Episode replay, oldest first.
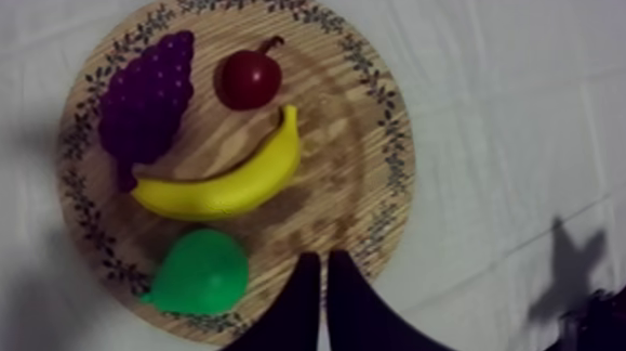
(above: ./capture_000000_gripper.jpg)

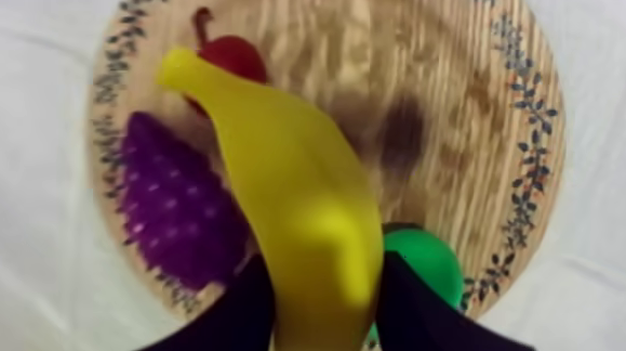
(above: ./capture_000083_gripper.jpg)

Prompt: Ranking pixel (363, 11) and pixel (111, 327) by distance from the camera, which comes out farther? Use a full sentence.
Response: Between pixel (363, 11) and pixel (111, 327), the one lying at greater depth is pixel (111, 327).

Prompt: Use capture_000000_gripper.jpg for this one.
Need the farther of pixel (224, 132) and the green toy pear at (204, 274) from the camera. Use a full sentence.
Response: Of pixel (224, 132) and the green toy pear at (204, 274), the camera is farther from pixel (224, 132).

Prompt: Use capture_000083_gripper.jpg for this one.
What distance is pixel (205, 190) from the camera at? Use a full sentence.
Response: Pixel (205, 190) is at a depth of 238 millimeters.

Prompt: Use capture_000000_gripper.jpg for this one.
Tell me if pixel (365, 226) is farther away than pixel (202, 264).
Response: Yes.

